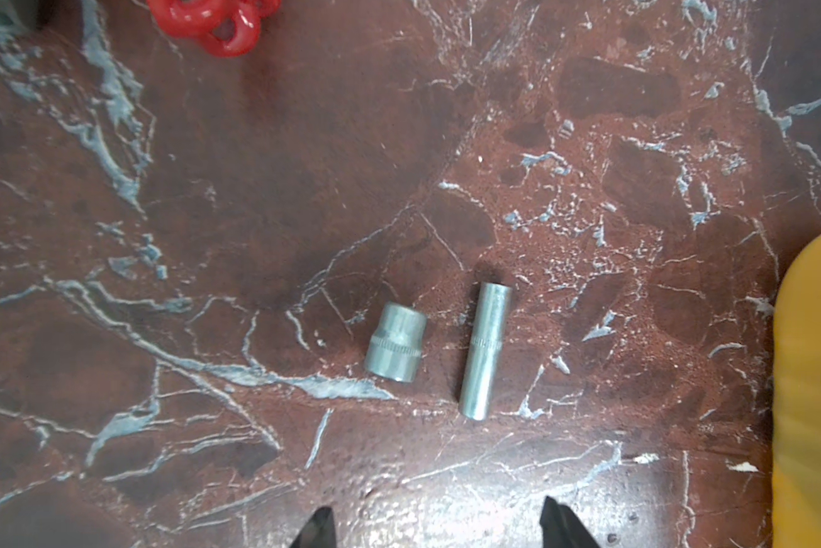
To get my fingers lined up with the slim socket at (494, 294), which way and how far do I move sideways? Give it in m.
0.02 m to the right
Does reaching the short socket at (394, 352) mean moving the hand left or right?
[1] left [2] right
[1]
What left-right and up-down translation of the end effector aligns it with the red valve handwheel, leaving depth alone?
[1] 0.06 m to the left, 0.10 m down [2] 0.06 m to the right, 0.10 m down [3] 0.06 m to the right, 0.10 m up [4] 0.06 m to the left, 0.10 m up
[4]
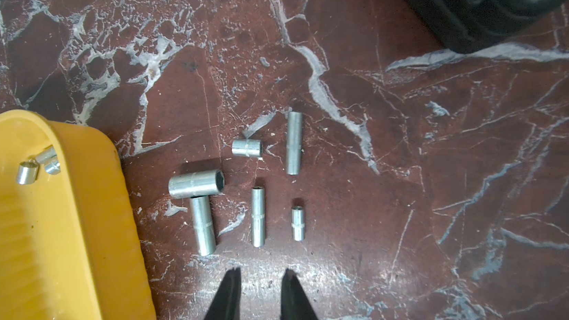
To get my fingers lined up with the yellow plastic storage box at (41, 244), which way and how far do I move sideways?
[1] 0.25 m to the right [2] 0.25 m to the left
[2]
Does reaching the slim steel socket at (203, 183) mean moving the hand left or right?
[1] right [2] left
[2]
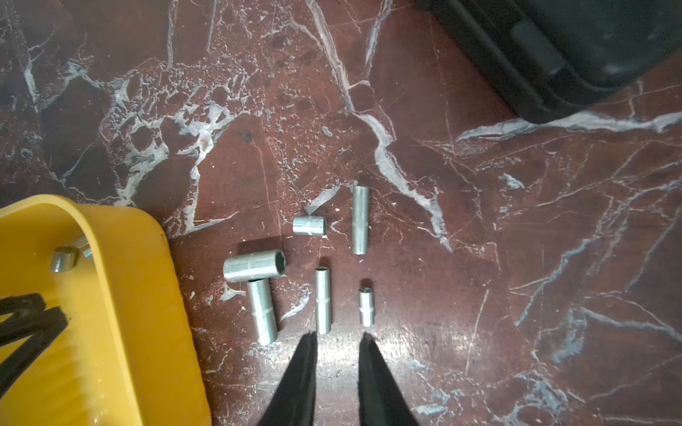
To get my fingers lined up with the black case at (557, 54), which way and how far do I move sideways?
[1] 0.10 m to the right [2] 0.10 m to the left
[1]
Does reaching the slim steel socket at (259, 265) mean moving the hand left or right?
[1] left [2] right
[1]
